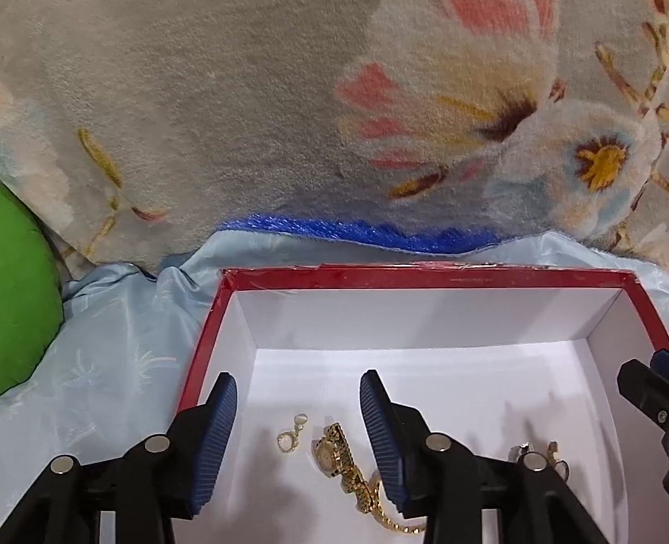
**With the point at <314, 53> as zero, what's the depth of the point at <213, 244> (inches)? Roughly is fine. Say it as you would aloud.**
Four inches.

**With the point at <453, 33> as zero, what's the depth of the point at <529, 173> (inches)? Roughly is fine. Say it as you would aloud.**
Four inches.

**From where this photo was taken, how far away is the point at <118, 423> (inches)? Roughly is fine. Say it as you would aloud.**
Eight inches.

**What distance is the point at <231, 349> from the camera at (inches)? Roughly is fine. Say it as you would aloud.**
Eight inches.

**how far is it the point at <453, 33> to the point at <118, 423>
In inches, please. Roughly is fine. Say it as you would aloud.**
Fifteen inches.

